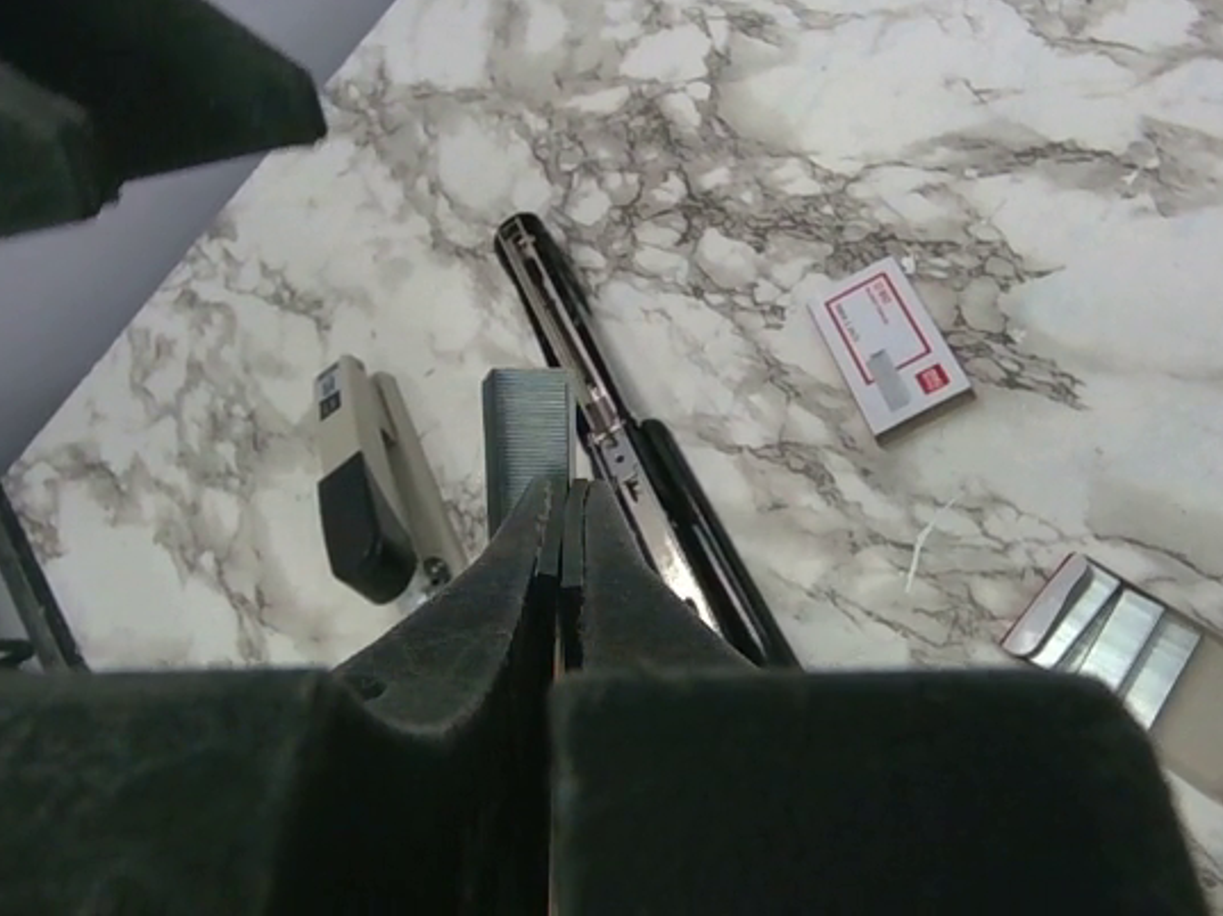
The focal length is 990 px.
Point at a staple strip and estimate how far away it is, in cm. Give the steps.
Pixel: (527, 434)
Endpoints: (483, 450), (574, 446)
Apparent span = sqrt((574 - 483)^2 + (450 - 446)^2) = 91 px
Actual span ≈ 1.5 cm
Depth = focal length * actual span / apparent span = 990 * 1.5 / 91 = 16.3 cm
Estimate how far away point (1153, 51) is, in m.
0.391
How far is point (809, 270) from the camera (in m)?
0.422
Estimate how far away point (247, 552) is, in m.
0.513
